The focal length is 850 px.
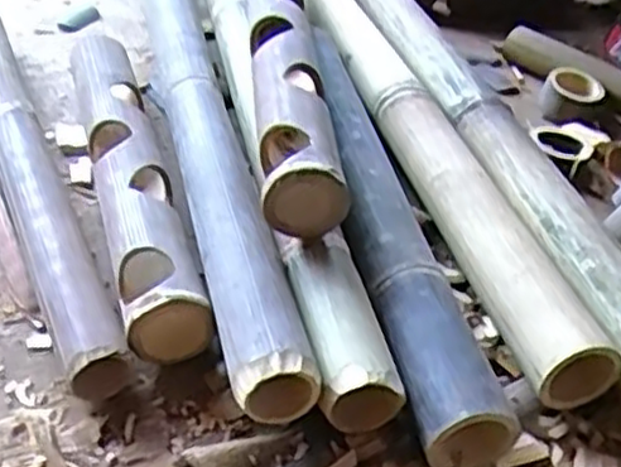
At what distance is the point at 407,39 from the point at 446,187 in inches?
12.67

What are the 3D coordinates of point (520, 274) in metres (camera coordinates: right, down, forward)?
(0.181, 0.035, 0.732)

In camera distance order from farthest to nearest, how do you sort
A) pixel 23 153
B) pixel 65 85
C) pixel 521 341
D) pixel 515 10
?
pixel 515 10
pixel 65 85
pixel 23 153
pixel 521 341

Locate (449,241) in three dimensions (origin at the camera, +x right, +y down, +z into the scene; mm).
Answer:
(137, 8, 831)

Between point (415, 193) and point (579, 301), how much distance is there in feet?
0.77

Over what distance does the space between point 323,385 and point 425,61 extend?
0.53 m

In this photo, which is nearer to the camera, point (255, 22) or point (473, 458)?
point (473, 458)

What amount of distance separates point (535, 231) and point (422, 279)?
0.487 feet

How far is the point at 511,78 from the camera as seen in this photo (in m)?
1.15

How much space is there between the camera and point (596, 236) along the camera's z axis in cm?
78.4

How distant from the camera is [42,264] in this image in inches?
29.92

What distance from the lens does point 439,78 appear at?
1.01 metres

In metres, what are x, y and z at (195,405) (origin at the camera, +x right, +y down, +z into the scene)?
(-0.097, 0.145, 0.712)

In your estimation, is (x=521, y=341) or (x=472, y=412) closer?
(x=472, y=412)

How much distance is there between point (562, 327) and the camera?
2.229ft

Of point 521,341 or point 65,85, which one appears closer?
point 521,341

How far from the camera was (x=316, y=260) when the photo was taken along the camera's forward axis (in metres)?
0.75

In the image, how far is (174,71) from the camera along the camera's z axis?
985 mm

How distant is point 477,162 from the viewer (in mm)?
880

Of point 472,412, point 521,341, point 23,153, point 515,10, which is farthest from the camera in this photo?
point 515,10

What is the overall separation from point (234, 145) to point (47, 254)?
22.6 cm

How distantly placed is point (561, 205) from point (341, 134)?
0.23 meters

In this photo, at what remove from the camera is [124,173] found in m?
0.84
